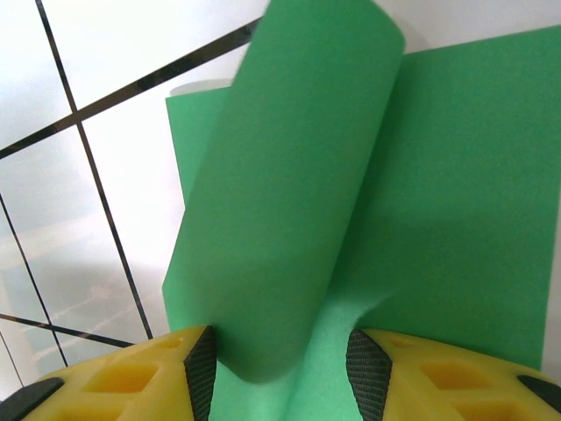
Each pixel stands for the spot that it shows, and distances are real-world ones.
The segment joining pixel (373,331) and pixel (415,226) has a length of 0.028 m.
Looking through the camera, pixel (356,362) is about 0.092 m away.
The distance between the lens and pixel (373,331) is 0.083 m.
Seen from the camera, pixel (252,89) lies at a depth of 0.072 m.
When pixel (148,267) and pixel (415,226) are compared by camera distance, the farther is pixel (148,267).
The camera sees pixel (472,255) at a depth of 0.070 m.
From the lens, pixel (436,99) is about 0.065 m away.
